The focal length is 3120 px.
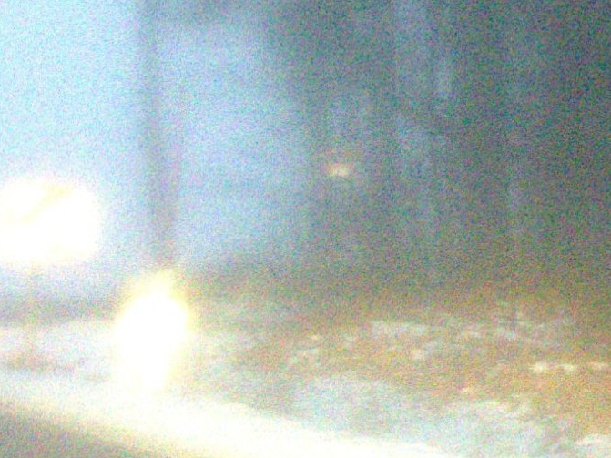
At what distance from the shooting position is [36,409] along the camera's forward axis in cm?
2187

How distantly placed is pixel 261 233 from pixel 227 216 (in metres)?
0.32

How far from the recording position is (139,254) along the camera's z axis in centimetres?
2533

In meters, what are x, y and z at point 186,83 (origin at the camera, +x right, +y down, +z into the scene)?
(-0.96, -1.17, 25.36)

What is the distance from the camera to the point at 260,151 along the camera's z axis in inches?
999

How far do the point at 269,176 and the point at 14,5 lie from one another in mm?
2456

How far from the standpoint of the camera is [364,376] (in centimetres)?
2696

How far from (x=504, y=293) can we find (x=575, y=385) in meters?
9.97

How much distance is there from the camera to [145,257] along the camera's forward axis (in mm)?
25295

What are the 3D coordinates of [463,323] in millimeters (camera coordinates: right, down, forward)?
(1525, 905, 30093)

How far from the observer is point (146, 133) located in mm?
25323

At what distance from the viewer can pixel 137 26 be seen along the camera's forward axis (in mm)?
25311

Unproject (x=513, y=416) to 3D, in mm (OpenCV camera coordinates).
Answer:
(1509, 1353, 22608)

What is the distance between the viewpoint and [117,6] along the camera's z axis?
83.1 feet

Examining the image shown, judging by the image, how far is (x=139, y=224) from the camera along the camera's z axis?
83.3 feet

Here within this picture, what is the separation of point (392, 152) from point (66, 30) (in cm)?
2608
